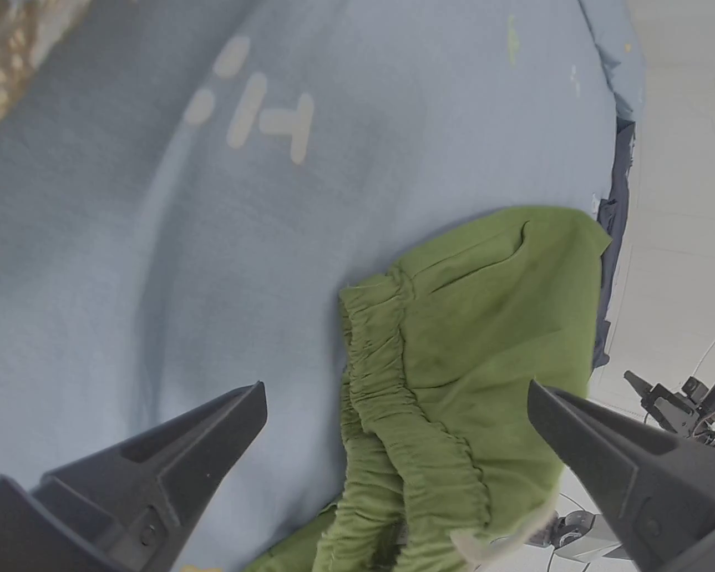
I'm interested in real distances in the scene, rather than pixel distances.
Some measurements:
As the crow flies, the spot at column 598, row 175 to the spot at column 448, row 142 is 17.9 inches.
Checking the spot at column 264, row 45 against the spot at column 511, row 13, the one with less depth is the spot at column 264, row 45.
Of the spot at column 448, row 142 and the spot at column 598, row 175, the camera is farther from the spot at column 598, row 175.
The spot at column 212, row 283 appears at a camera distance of 3.7 inches.
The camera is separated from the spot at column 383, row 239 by 5.3 inches.
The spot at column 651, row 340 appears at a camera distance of 24.3 inches.
